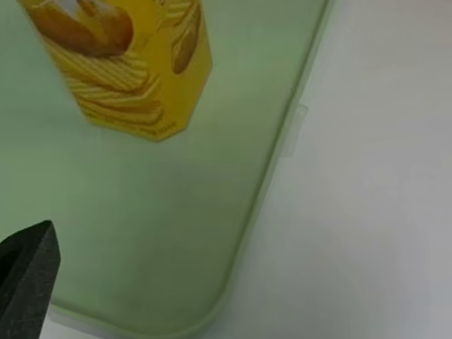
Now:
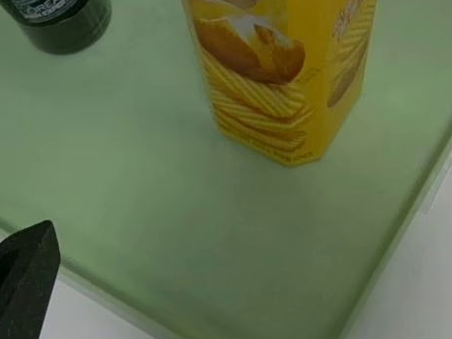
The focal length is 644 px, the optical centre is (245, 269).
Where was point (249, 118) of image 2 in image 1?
[106, 98]
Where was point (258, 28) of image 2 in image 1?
[80, 1]
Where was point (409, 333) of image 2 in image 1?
[294, 269]
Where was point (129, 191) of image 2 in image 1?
[9, 191]
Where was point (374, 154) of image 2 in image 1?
[234, 115]
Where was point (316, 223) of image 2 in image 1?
[191, 187]
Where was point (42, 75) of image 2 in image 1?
out of view
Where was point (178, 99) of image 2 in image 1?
[43, 98]
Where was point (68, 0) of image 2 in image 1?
out of view
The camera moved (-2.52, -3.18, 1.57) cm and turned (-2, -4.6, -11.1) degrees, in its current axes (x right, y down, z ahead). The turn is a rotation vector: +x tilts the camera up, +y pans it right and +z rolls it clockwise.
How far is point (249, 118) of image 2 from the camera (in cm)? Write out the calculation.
Match in image 1: (106, 98)
Lens distortion: small
Without the rotation = (106, 98) rotated by (2, 4.6, 11.1) degrees = (195, 57)
Parallax in y = 57 - 118 = -61 px
Pixels from centre = 57 - 269 = -212 px
Depth = (focal length * move down - pixels from centre * move ahead) / parallax = (644 * (-3.18) - (-212) * 1.57) / (-61) = (-2047.92 - (-332.84)) / (-61) = -1715.08 / (-61) = 28.1 cm
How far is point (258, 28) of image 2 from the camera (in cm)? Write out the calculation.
Match in image 1: (80, 1)
Lens distortion: small
Without the rotation = (80, 1) rotated by (2, 4.6, 11.1) degrees = (188, -44)
Parallax in y = -44 - 28 = -72 px
Pixels from centre = -44 - 269 = -313 px
Depth = (focal length * move down - pixels from centre * move ahead) / parallax = (644 * (-3.18) - (-313) * 1.57) / (-72) = (-2047.92 - (-491.41)) / (-72) = -1556.51 / (-72) = 21.6 cm
